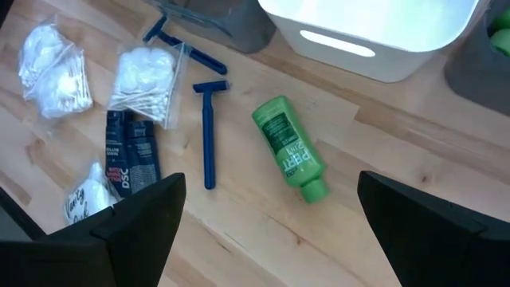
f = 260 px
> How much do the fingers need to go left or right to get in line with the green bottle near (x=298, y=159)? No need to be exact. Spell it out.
Right: one inch
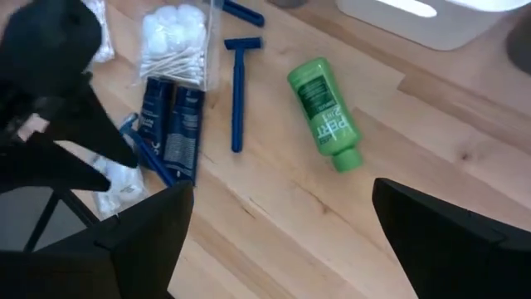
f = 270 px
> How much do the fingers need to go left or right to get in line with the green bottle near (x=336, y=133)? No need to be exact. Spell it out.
Right: two inches
